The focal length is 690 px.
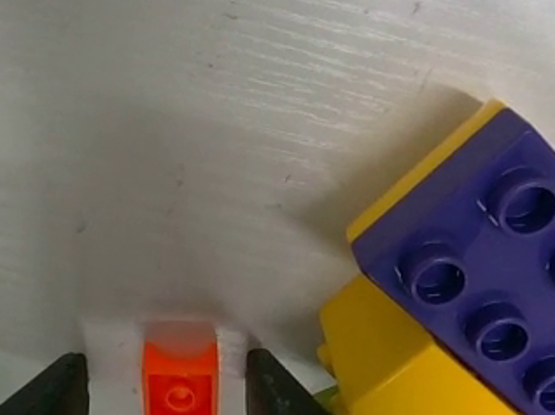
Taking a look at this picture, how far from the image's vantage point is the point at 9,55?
11.4cm

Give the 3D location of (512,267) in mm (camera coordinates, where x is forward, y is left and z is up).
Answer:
(108, -35, -9)

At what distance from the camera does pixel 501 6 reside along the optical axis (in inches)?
4.69

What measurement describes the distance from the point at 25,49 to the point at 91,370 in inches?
2.68

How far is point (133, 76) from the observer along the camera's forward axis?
0.118 meters

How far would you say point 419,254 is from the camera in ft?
0.346

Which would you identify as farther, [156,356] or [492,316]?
[156,356]

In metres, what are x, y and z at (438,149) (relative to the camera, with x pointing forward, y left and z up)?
(0.120, -0.026, 0.009)

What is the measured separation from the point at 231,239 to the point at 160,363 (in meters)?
0.031

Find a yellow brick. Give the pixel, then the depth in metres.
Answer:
(424, 396), 0.115 metres

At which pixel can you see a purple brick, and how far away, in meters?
(538,281), 0.109 meters

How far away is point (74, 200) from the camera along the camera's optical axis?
126 millimetres

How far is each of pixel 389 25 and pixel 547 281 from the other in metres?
0.047

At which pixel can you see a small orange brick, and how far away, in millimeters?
(182, 373), 139 millimeters

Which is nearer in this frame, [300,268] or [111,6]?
[111,6]

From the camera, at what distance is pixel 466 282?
0.105 metres

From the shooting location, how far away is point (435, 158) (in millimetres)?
119

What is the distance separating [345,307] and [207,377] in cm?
3.3

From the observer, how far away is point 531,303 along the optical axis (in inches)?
4.36
